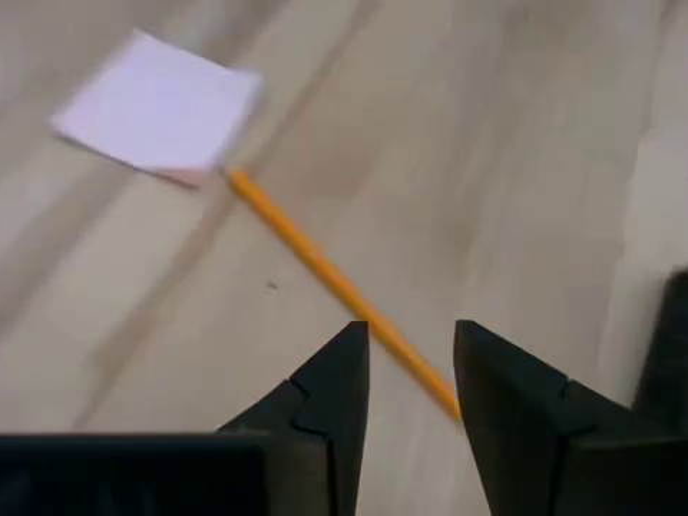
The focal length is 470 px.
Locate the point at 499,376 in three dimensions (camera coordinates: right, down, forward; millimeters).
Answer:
(26, 20, 76)

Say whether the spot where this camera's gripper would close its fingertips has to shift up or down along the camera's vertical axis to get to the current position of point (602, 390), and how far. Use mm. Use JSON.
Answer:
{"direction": "down", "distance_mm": 42}

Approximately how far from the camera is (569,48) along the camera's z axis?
30.9cm

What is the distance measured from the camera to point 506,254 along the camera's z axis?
232 mm

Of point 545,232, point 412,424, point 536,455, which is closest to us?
point 536,455

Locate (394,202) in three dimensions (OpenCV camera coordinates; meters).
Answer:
(0.026, -0.028, 0.236)

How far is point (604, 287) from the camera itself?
231 millimetres

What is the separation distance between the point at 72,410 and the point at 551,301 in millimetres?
212

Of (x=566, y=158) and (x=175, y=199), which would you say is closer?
(x=175, y=199)

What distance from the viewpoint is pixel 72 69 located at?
245 millimetres

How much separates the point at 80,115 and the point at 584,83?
296mm

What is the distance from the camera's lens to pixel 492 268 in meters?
0.227

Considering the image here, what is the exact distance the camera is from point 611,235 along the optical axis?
246 mm

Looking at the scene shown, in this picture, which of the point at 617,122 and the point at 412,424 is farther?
the point at 617,122

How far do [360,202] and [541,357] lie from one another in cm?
11.3

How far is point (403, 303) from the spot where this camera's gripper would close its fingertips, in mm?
105

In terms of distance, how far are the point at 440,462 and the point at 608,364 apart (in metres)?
0.096

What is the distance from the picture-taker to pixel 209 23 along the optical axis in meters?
0.272

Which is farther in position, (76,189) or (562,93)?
(562,93)

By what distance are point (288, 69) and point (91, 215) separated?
131 millimetres

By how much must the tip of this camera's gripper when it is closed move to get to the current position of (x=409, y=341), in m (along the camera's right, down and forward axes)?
(0.014, 0.018, 0.096)

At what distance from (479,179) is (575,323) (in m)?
0.089

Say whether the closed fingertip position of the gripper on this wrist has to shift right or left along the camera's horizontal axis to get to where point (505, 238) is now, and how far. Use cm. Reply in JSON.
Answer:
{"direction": "right", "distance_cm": 6.8}

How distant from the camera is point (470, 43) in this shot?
29.6 cm

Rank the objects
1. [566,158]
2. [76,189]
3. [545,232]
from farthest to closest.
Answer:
[566,158], [545,232], [76,189]

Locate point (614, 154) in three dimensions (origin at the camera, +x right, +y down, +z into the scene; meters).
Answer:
(0.164, -0.063, 0.272)

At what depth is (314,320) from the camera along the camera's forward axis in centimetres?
20.4
